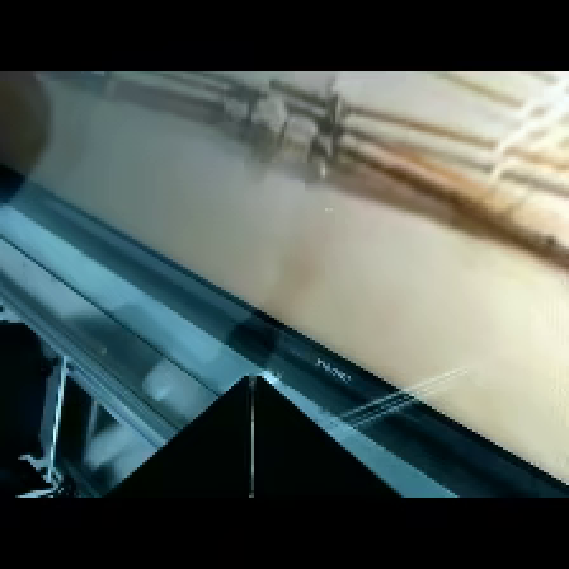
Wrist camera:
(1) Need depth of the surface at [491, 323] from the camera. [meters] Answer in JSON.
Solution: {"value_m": 0.318}
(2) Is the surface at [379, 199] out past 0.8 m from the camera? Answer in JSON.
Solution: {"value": false}
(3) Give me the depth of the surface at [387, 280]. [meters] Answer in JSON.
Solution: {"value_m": 0.358}
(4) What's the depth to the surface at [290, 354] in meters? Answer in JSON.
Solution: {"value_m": 0.404}
